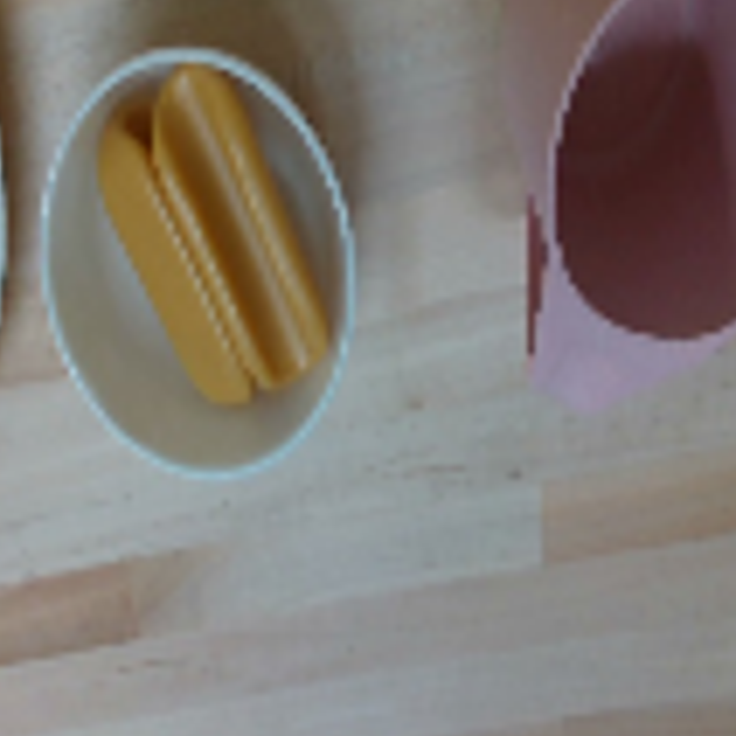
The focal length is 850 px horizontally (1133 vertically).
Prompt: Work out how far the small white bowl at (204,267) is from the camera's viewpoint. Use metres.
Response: 0.275

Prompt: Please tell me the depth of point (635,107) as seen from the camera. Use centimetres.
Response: 30.9

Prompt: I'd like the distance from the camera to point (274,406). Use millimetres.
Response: 294

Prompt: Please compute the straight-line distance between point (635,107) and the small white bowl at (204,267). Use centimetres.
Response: 15.7

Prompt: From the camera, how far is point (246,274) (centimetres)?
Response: 28.1

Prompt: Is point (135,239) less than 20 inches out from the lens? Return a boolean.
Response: true

